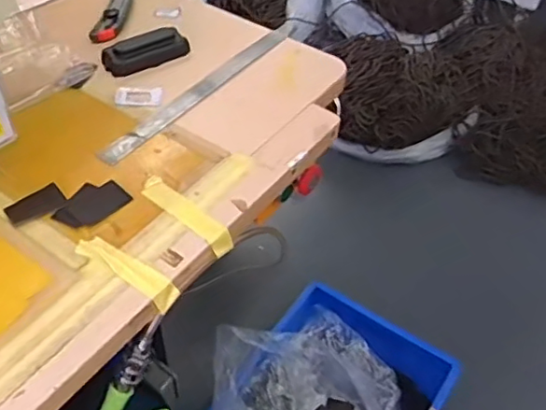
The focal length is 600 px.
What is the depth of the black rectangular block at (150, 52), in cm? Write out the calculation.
Edge pixels: (102, 65), (186, 38)
Actual size ≈ 11.3 cm
Size in the image = √((186 − 102)² + (65 − 38)²) = 88 px
Depth = focal length × actual size / size in the image = 600 × 11.3 / 88 = 77.0 cm
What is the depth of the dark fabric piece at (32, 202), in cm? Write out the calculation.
Edge pixels: (9, 220), (62, 192)
Actual size ≈ 5.9 cm
Size in the image = √((62 − 9)² + (220 − 192)²) = 60 px
Depth = focal length × actual size / size in the image = 600 × 5.9 / 60 = 59.0 cm
